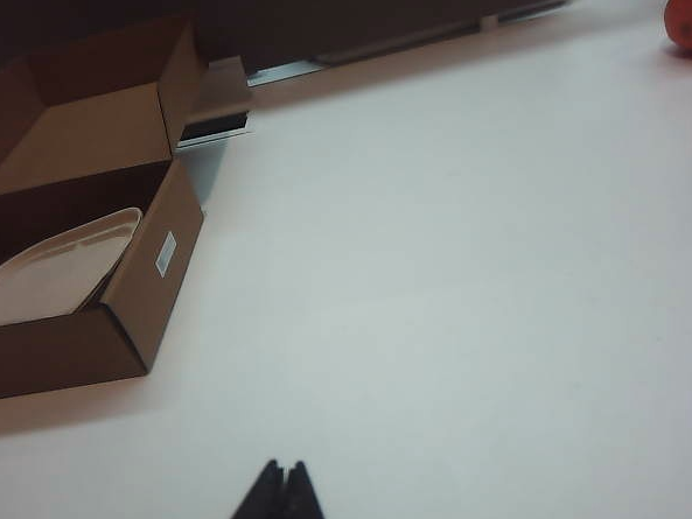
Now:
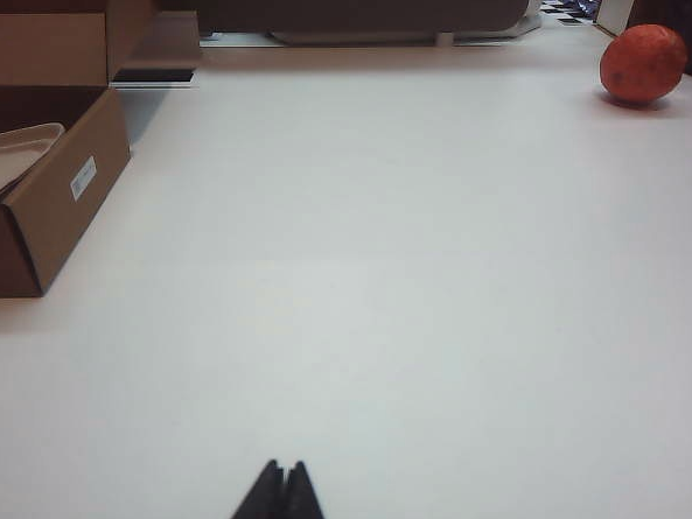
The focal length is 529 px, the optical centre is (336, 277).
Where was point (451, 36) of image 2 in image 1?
[495, 18]
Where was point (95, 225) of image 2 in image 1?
[183, 294]
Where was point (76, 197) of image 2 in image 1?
[162, 273]
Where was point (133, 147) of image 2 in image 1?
[205, 207]
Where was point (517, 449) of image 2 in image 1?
[628, 483]
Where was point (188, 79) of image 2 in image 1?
[243, 125]
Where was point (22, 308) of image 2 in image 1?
[133, 388]
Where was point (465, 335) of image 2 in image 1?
[555, 359]
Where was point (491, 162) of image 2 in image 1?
[559, 154]
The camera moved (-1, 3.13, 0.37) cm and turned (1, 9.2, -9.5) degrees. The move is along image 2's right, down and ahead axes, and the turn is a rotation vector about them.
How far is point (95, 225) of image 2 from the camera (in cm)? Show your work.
In image 1: (183, 294)
Lens distortion: small
With the camera's turn undone = (183, 294) rotated by (-1, -9.2, 9.5) degrees = (84, 270)
Disparity in y = 270 - 225 = 45 px
Pixels from centre = 270 - 277 = -7 px
Depth = (focal length · move down - pixels from centre · move ahead) / disparity = (529 · 3.13 - (-7) · 0.37) / 45 = (1655.77 - (-2.59)) / 45 = 1658.36 / 45 = 36.9 cm
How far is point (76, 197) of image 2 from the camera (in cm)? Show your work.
In image 1: (162, 273)
Lens distortion: small
With the camera's turn undone = (162, 273) rotated by (-1, -9.2, 9.5) degrees = (65, 244)
Disparity in y = 244 - 197 = 47 px
Pixels from centre = 244 - 277 = -33 px
Depth = (focal length · move down - pixels from centre · move ahead) / disparity = (529 · 3.13 - (-33) · 0.37) / 47 = (1655.77 - (-12.21)) / 47 = 1667.98 / 47 = 35.5 cm
